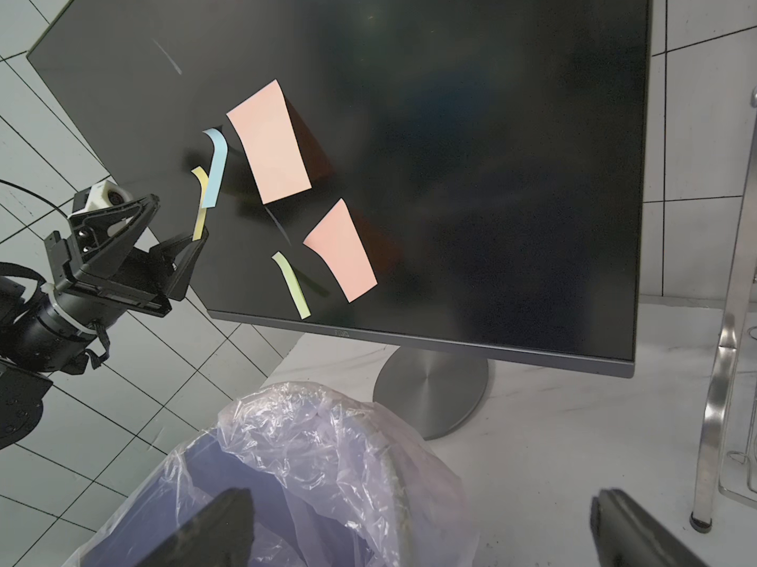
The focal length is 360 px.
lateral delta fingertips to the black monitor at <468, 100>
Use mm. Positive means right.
+24
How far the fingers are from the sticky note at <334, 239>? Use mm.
287
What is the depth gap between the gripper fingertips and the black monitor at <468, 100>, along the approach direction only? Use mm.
185
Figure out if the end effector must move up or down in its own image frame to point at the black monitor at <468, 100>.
up
